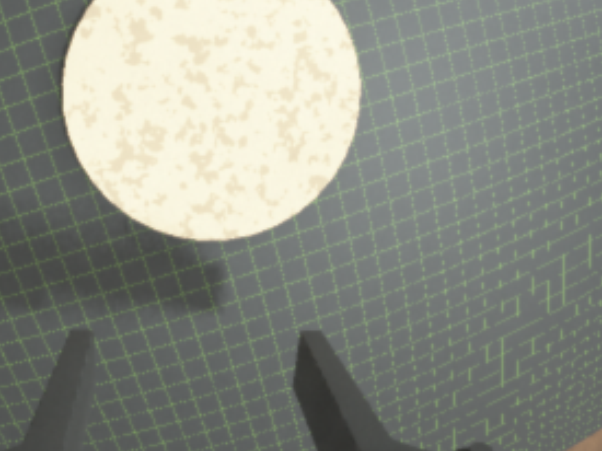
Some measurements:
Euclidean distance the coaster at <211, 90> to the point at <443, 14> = 8 cm
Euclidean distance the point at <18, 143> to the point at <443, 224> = 14 cm
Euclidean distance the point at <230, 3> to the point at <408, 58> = 6 cm
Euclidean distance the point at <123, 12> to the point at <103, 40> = 1 cm
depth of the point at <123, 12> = 14 cm
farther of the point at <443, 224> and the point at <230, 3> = the point at <443, 224>
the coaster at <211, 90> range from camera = 15 cm
